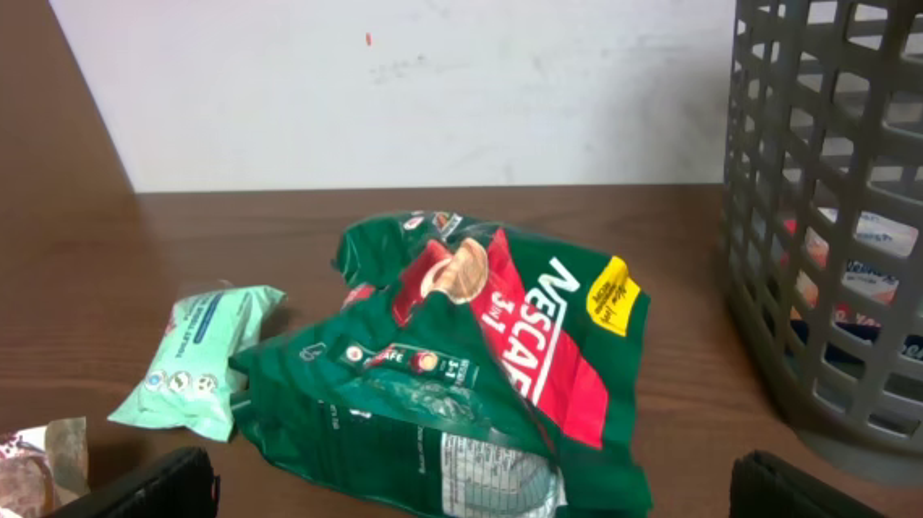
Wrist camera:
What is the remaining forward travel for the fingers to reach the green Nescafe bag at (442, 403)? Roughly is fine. 117 millimeters.
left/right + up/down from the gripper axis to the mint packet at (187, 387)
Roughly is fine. Left: 179 millimeters; down: 125 millimeters.
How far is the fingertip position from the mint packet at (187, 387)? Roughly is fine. 293 millimeters.
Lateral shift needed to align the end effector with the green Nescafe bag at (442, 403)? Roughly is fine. Left: 13 millimeters.
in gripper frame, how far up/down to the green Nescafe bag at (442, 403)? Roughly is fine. Down: 75 millimeters.
